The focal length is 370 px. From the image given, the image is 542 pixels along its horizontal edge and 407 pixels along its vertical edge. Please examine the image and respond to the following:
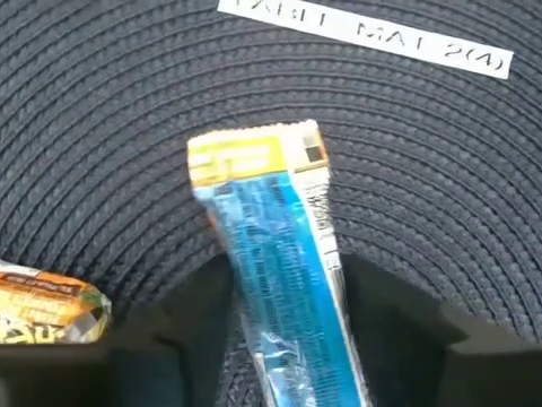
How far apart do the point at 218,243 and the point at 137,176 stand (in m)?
0.034

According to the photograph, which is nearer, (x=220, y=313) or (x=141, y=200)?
(x=220, y=313)

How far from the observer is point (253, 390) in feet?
0.387

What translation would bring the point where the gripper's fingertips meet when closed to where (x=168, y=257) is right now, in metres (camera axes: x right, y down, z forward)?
(-0.038, -0.002, 0.007)

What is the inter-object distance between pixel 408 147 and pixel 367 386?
7.4 centimetres

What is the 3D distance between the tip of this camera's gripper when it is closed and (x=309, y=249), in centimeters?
1.8

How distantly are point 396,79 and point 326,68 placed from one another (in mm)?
23

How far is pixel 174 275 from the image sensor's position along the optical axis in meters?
0.117

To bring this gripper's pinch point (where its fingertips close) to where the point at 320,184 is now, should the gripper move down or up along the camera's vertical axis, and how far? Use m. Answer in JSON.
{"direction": "up", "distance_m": 0.024}

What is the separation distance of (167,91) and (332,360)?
0.311ft

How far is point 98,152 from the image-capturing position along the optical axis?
0.383 ft

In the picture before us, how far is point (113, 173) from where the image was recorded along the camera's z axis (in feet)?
0.383

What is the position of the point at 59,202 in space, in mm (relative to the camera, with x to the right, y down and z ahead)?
(-68, 0, 115)

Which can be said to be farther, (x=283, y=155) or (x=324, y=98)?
(x=324, y=98)

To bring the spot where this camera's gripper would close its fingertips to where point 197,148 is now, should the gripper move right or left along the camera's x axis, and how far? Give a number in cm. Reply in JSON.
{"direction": "left", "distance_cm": 2.5}

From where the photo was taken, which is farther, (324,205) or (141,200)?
(141,200)

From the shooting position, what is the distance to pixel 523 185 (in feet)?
0.408

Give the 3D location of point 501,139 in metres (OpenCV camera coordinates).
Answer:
(0.076, -0.021, 0.124)

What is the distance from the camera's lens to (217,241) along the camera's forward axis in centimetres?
11.8

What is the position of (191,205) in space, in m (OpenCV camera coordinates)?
(-0.026, 0.001, 0.118)

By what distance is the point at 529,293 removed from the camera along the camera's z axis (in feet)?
0.406

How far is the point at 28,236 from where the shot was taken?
0.114m

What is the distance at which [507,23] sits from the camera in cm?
12.5

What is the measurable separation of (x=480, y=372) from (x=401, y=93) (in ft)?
0.304
